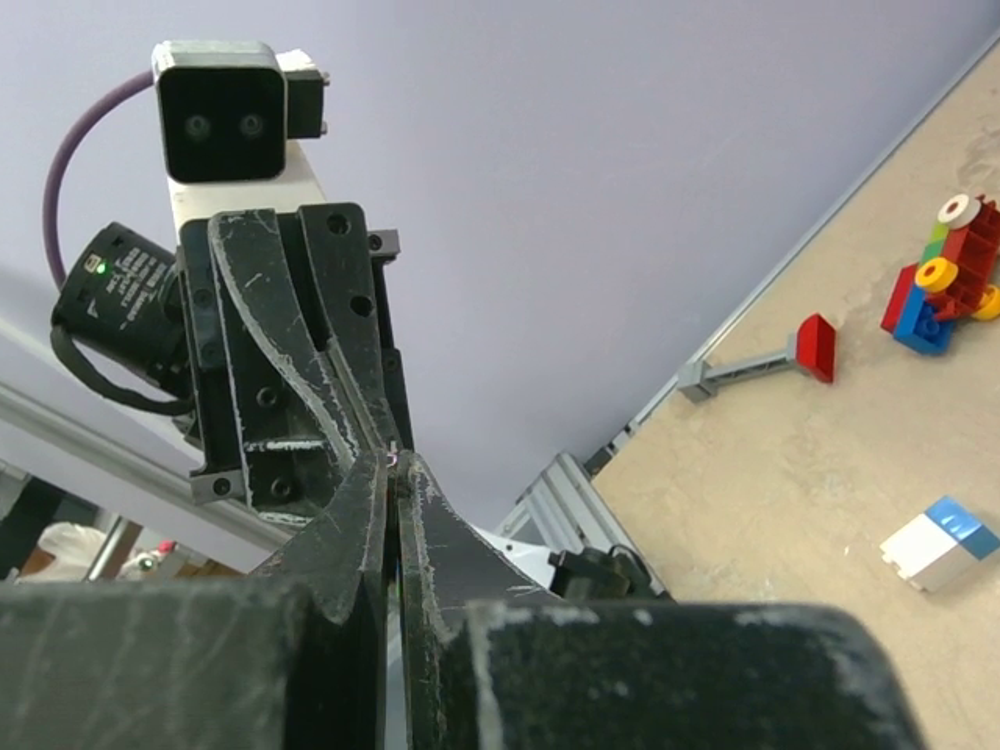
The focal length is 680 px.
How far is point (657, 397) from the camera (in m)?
0.857
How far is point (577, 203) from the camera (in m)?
0.767
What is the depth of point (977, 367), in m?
0.540
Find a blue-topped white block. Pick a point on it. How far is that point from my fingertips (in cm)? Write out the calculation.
Where the fingertips would meet: at (391, 505), depth ≈ 14.8 cm
Blue-topped white block: at (946, 539), depth ≈ 46.7 cm
Ahead = object depth - fingertip depth = 46.7 - 14.8 = 31.9 cm
Right of the fingertips ≈ 38.3 cm
Down from the fingertips ≈ 8.2 cm
Total distance = sqrt(ahead^2 + right^2 + down^2) = sqrt(31.9^2 + 38.3^2 + 8.2^2) = 50.5 cm
